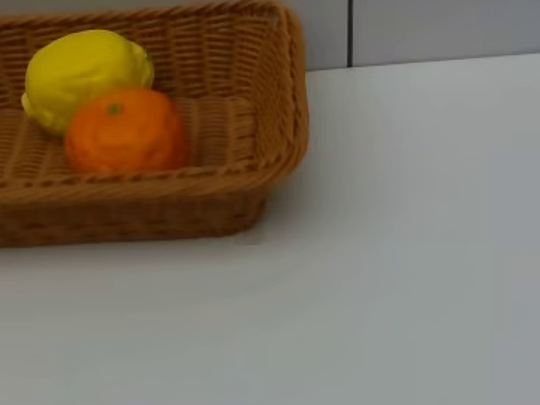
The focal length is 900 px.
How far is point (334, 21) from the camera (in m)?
0.646
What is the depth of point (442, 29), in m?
0.647
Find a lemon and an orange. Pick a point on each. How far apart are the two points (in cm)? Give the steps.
Lemon: pixel (90, 63), depth ~ 56.7 cm
Orange: pixel (126, 130), depth ~ 53.0 cm
Offset across the image ~ 5.6 cm
Depth offset = 56.7 - 53.0 = 3.7 cm
Straight-line distance = sqrt(offset across the image**2 + depth offset**2) = sqrt(5.6**2 + 3.7**2) = 6.7 cm
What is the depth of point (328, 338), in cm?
49.8
